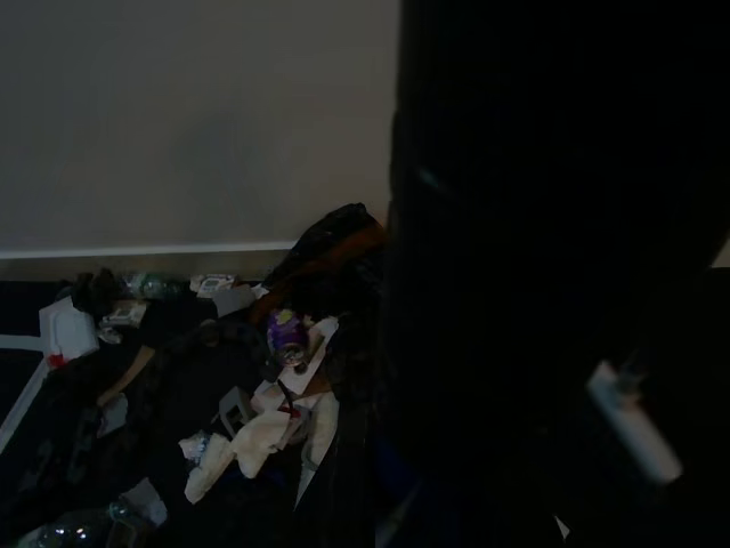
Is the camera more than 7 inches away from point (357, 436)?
no
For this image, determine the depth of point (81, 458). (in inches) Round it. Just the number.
18
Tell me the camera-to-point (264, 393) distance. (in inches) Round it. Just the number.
19
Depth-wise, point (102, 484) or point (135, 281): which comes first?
point (102, 484)
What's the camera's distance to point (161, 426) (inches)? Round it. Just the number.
19
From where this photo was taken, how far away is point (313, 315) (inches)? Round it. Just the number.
20
